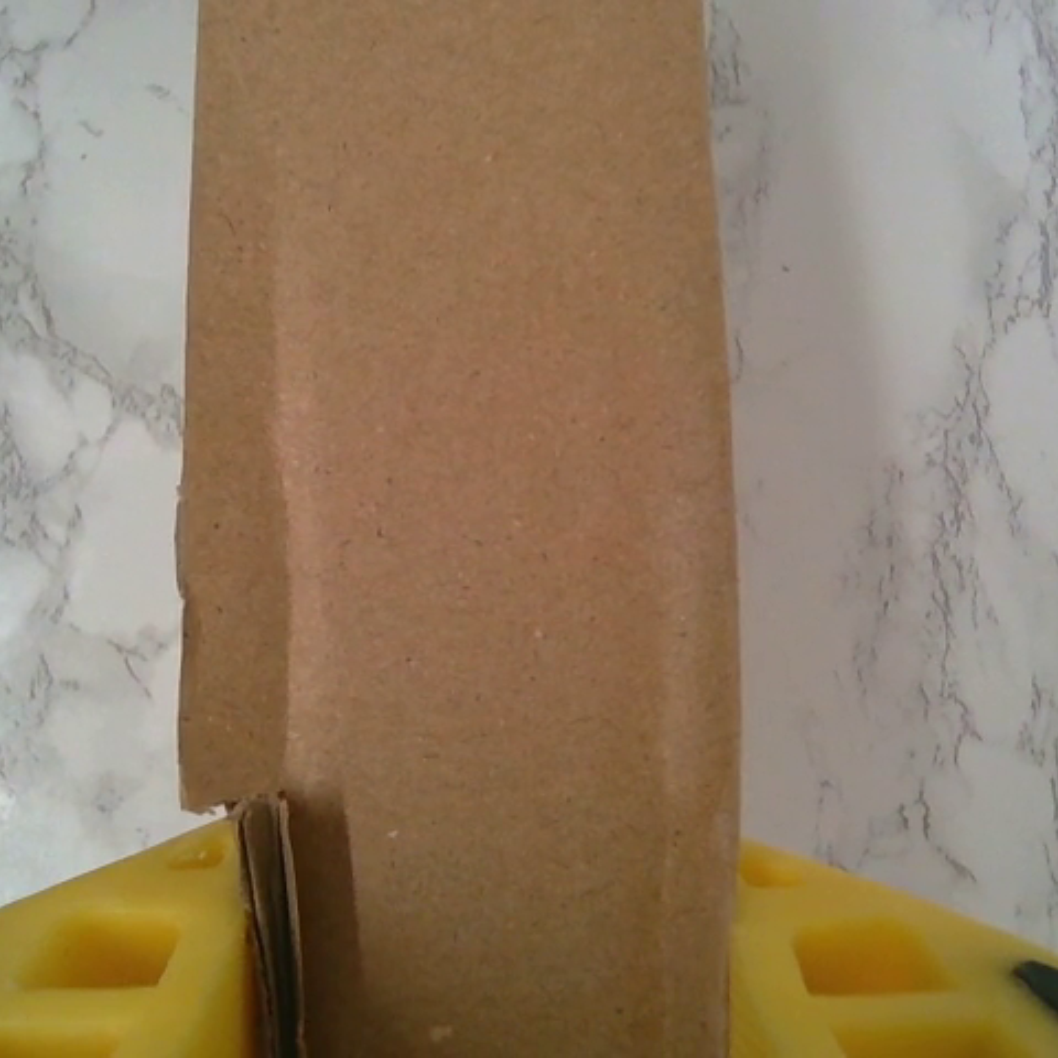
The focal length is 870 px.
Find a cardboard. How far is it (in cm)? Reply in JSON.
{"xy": [457, 519], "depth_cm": 7.6}
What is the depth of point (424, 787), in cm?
7.3
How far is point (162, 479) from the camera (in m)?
0.236
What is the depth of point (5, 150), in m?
0.247
